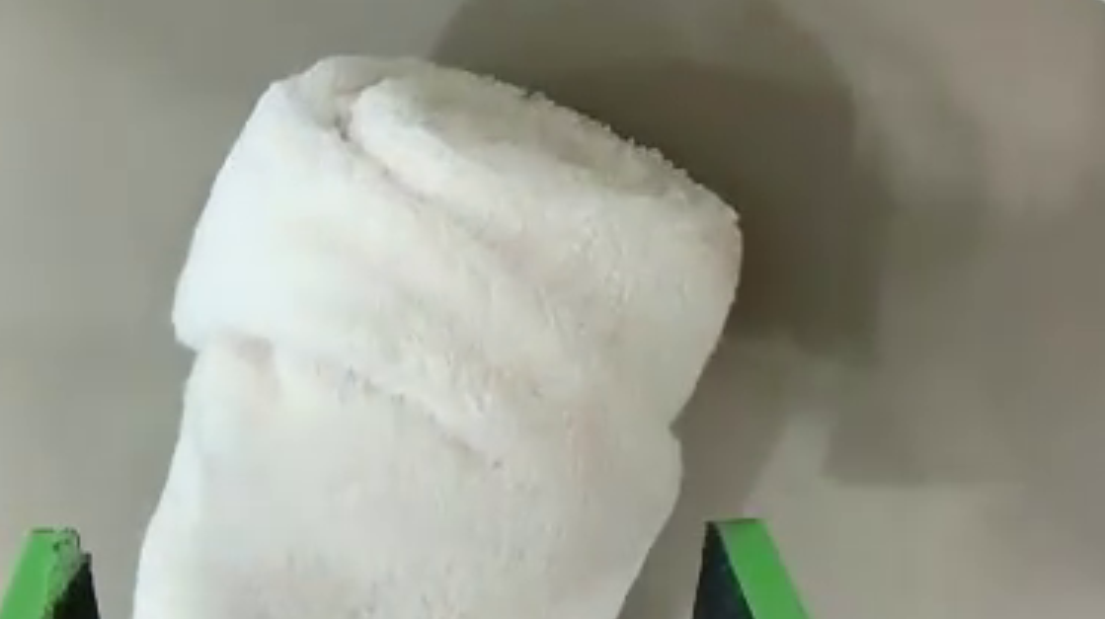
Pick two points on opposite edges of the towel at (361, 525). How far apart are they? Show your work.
True size ≈ 6.7 cm
Edge pixels: (169, 470), (624, 602)
Apparent size = √((624 − 169)² + (602 − 470)²) = 474 px
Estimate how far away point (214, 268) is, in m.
0.135
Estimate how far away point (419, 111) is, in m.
0.130
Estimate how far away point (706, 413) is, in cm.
18.0
